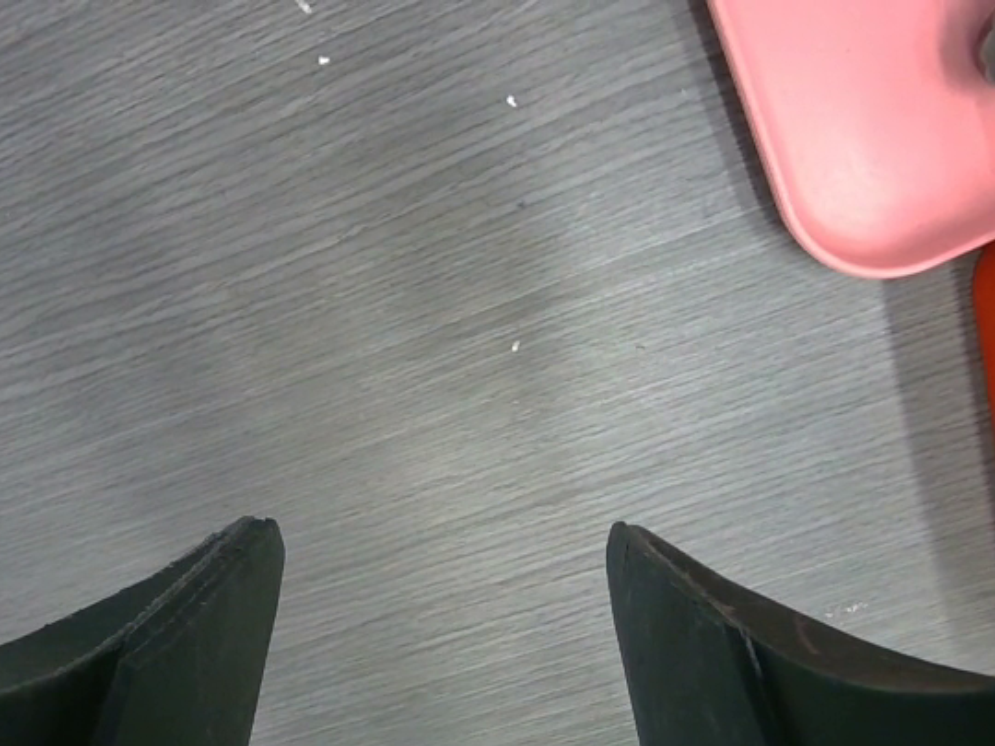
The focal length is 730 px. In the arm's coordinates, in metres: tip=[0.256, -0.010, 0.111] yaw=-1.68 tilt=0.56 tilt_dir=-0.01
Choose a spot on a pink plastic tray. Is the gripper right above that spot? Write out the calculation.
Pink plastic tray: at (892, 151)
Spot straight below the gripper: (463, 408)
Error right in the image ≈ 0.123 m
Error up in the image ≈ 0.081 m
Image right, in the arm's axes = (cos(yaw), sin(yaw)) = (cos(-1.68), sin(-1.68)) = (-0.109, -0.994)
Image up, in the arm's axes = (-sin(yaw), cos(yaw)) = (0.994, -0.109)
Move = error right · image right + error up · image up = 0.123 · (-0.109, -0.994) + 0.081 · (0.994, -0.109) = (0.067, -0.131) m
Goal = tip + move = (0.256, -0.010) + (0.067, -0.131) = (0.323, -0.141) m
Length of the move = √(0.067² + (-0.131)²) = 0.147 m
Lined up (within 0.02 m)? 0.147 ≥ 0.02, so no
